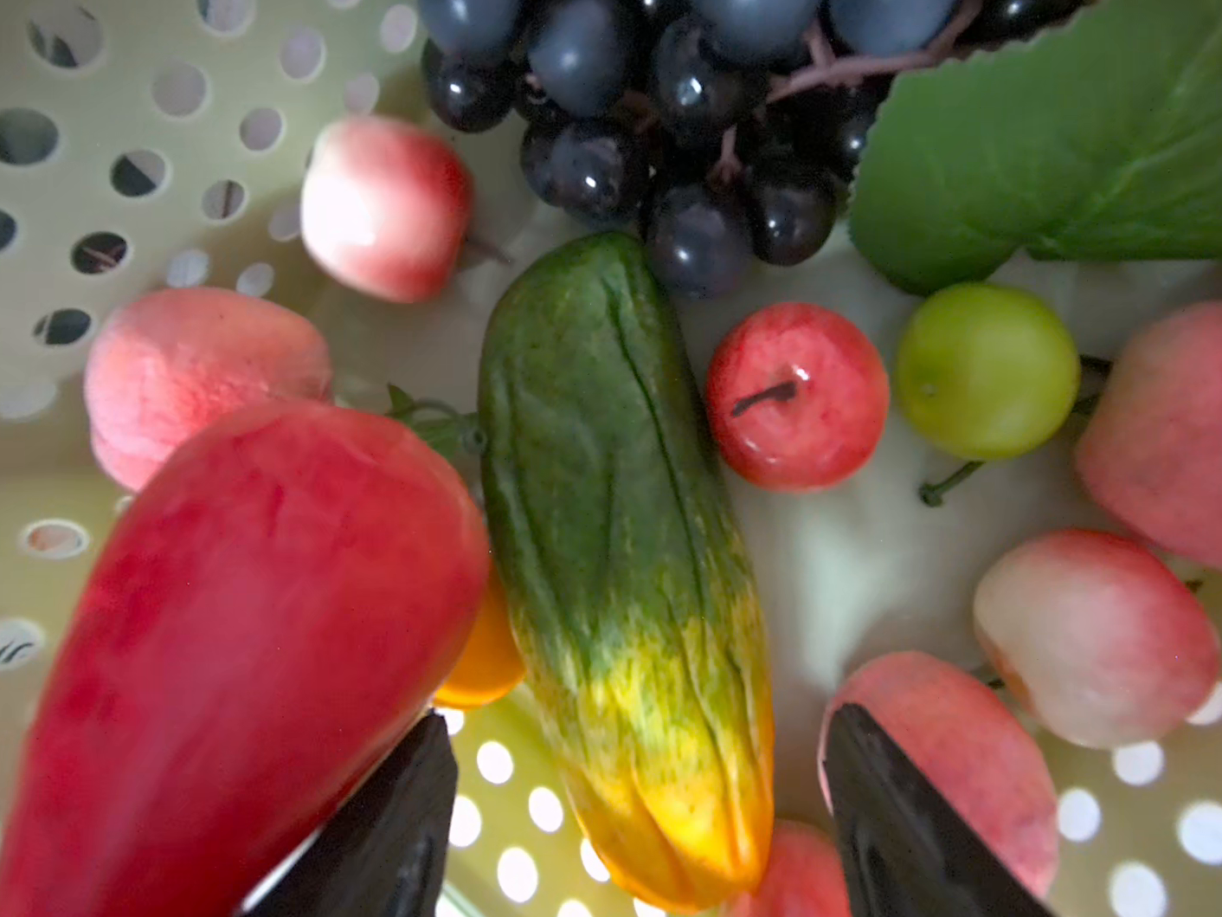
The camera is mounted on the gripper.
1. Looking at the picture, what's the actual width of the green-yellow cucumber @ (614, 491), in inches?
I'd estimate 2.1 inches.
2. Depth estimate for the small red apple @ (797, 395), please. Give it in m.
0.127 meters.
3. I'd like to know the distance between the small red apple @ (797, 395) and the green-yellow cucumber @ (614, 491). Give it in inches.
Close to 1.7 inches.
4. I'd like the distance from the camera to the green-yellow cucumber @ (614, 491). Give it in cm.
12.3 centimeters.
